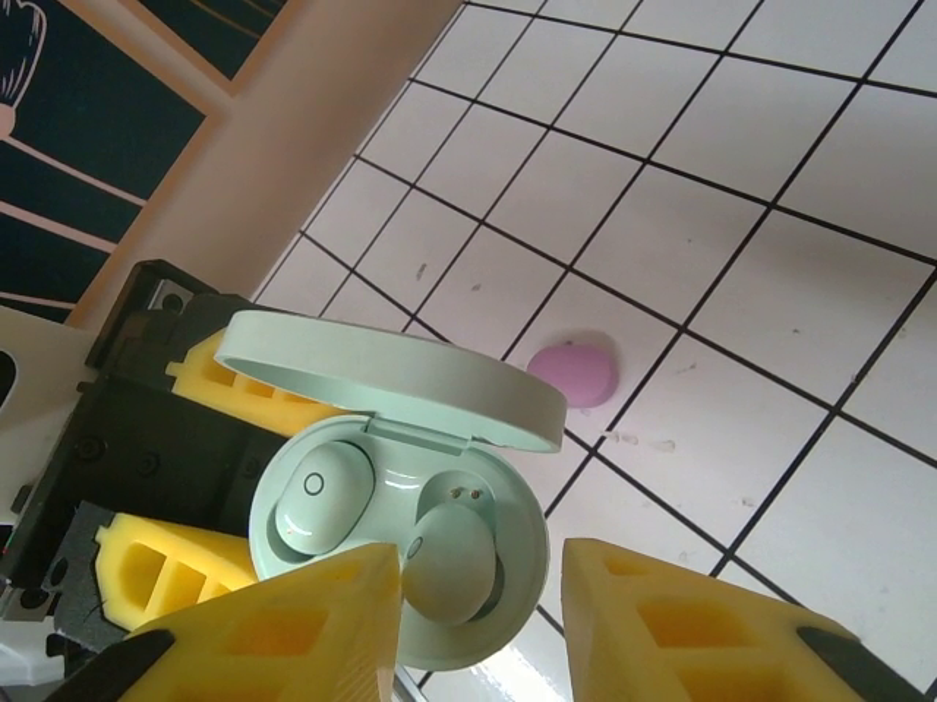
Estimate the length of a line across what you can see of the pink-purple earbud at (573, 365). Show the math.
Real size ≈ 5.5 cm
Edge pixels: (551, 347), (610, 395)
Size in pixels = sqrt((610 - 551)^2 + (395 - 347)^2) = 76 px
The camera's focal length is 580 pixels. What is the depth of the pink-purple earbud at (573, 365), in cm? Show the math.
Distance from the camera = focal length * real size / size in pixels = 580 * 5.5 / 76 = 42.0 cm
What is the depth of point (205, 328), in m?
0.14
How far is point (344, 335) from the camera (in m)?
0.08
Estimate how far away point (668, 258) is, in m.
0.40
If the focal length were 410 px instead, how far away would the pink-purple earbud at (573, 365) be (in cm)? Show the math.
Distance from the camera = focal length * real size / size in pixels = 410 * 5.5 / 76 = 29.7 cm
